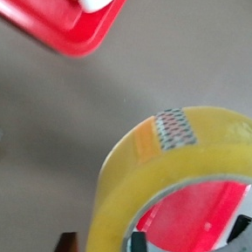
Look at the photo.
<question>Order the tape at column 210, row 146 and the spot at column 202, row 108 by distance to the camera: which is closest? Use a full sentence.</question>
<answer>Between the tape at column 210, row 146 and the spot at column 202, row 108, the lens is nearest to the tape at column 210, row 146.</answer>
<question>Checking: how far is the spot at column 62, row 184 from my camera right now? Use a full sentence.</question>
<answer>The depth at the spot at column 62, row 184 is 457 mm.</answer>
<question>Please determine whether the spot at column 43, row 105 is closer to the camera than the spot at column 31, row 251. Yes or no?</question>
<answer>Yes.</answer>
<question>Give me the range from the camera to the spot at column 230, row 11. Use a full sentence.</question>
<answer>From where the picture was taken, the spot at column 230, row 11 is about 536 mm away.</answer>
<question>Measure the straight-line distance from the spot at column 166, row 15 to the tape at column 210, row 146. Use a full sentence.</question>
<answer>The 3D distance between the spot at column 166, row 15 and the tape at column 210, row 146 comes to 382 mm.</answer>
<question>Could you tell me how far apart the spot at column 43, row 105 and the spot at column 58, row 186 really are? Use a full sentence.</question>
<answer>The estimated distance from the spot at column 58, row 186 to the spot at column 43, row 105 is 120 mm.</answer>
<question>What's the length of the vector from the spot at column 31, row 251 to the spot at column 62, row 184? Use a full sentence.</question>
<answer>A straight line from the spot at column 31, row 251 to the spot at column 62, row 184 would be 106 mm long.</answer>
